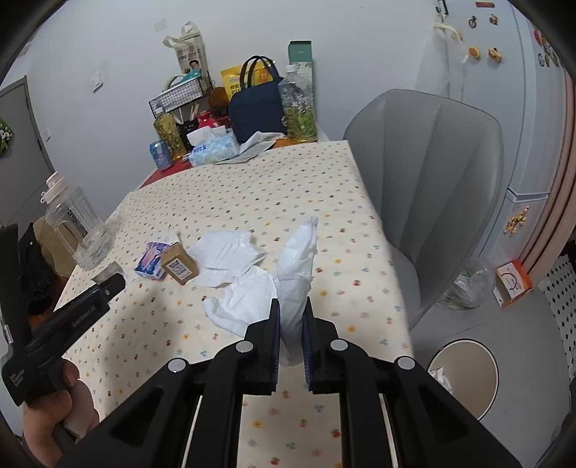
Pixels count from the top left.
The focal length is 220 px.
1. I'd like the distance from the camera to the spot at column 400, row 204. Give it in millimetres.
571 mm
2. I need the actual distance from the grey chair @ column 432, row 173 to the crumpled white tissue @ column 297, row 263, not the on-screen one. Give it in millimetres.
515 mm
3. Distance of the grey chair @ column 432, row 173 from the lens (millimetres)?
438 mm
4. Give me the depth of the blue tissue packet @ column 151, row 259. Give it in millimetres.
275 mm
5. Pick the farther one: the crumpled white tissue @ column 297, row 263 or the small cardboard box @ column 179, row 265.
the small cardboard box
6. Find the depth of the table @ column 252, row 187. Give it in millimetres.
418 mm
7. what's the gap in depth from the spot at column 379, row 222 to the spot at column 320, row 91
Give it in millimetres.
480 mm
